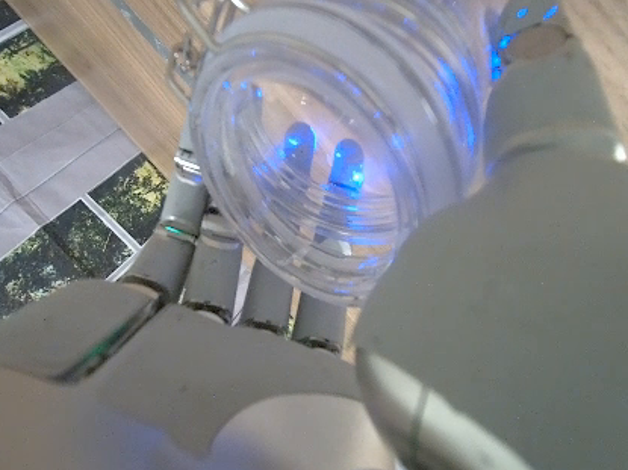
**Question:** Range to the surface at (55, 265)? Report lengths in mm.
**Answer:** About 453 mm

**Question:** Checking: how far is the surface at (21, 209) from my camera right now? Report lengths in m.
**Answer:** About 0.457 m

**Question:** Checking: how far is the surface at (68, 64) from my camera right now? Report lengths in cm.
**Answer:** About 50.9 cm

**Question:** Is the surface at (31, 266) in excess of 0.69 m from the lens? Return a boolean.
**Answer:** False

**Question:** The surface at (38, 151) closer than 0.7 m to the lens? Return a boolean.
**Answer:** True

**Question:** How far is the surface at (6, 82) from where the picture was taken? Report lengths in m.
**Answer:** About 0.505 m

